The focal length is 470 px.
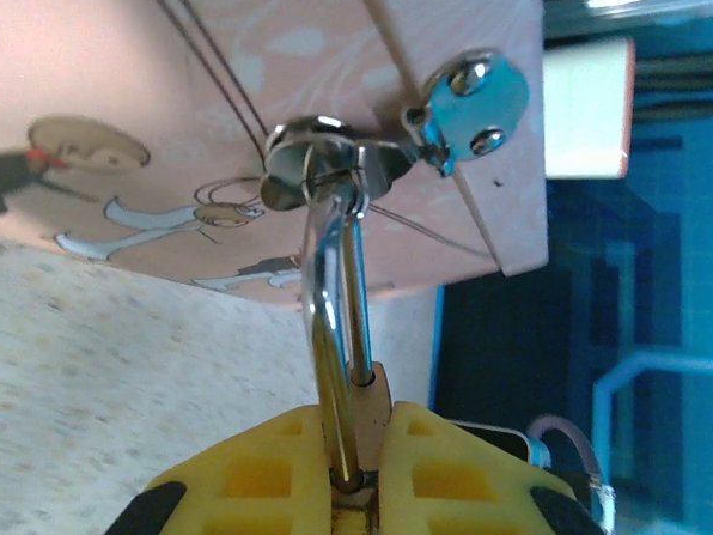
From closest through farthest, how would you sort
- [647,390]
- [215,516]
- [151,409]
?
1. [215,516]
2. [151,409]
3. [647,390]

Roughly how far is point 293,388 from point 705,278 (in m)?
0.564

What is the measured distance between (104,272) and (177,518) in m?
0.121

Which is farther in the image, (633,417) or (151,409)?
(633,417)

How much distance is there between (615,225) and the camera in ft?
2.069

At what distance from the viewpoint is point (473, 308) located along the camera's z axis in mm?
679

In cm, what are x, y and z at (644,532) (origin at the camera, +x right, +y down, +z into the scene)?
(34.1, 31.3, 55.4)

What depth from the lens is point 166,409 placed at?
0.185m

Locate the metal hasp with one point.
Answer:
(315,170)

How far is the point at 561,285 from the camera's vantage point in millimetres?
641

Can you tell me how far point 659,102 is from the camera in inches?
19.59

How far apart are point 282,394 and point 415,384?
303mm

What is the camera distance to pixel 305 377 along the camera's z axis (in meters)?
0.292

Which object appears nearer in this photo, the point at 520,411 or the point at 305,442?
the point at 305,442

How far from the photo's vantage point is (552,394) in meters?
0.618

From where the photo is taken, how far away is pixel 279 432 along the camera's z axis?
7.9cm

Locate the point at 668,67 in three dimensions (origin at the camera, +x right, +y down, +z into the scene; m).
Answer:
(0.313, -0.201, 0.467)

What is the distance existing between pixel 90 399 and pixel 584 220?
648 mm
